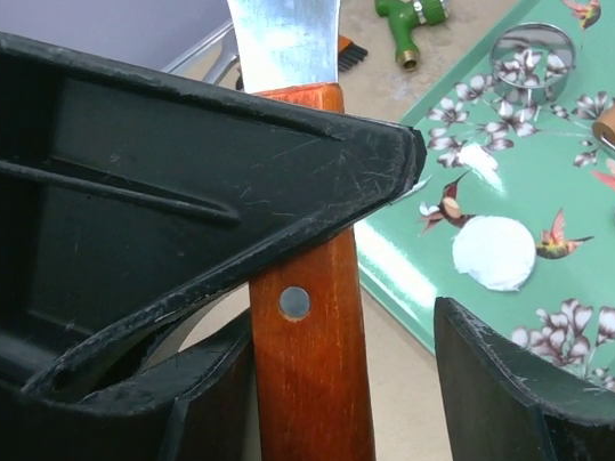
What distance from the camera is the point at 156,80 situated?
3.79 inches

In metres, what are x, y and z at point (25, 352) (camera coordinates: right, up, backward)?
(-0.057, -0.025, -0.108)

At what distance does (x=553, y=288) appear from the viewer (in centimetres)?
42.0

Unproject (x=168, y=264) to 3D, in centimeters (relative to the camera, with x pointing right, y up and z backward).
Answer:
(-2.8, -0.7, -10.5)

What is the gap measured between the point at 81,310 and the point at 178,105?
49mm

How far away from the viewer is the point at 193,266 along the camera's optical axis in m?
0.103

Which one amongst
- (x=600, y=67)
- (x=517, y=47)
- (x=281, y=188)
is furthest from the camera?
(x=517, y=47)

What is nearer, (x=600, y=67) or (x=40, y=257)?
(x=40, y=257)

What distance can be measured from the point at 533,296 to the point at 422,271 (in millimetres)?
103

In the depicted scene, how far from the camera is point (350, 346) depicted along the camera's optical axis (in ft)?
0.336

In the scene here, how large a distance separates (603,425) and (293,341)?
68 mm

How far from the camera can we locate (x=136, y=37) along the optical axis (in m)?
0.660

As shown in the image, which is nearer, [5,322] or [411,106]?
[5,322]

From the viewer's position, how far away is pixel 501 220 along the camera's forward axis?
0.451 meters

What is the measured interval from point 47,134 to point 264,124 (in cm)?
4.6

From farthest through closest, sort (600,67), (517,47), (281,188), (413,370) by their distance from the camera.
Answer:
1. (517,47)
2. (600,67)
3. (413,370)
4. (281,188)

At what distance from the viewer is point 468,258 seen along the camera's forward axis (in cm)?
45.1

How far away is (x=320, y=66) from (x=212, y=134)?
27 mm

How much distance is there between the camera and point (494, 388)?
0.258 ft

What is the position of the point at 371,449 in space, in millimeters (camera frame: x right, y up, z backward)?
(14, -47, -106)

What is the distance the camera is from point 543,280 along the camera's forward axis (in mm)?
425

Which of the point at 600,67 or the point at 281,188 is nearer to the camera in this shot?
the point at 281,188

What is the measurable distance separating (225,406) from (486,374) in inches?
1.77
